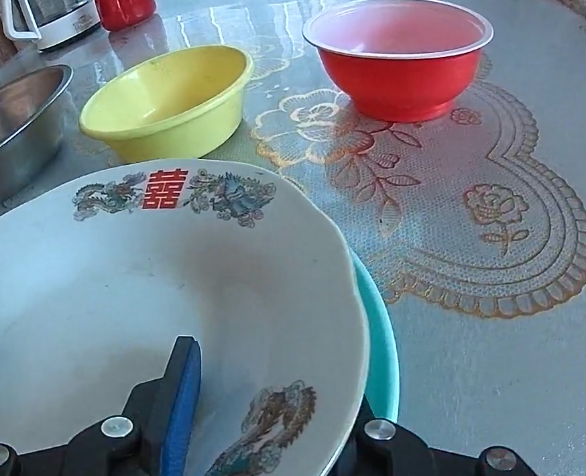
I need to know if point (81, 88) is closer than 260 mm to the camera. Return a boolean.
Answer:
False
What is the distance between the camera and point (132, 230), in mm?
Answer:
Around 169 mm.
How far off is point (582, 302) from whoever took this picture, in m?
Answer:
Around 0.137 m.
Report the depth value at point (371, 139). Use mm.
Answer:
Around 228 mm.
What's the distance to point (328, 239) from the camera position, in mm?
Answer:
Around 123 mm.
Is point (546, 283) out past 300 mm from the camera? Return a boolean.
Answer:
False
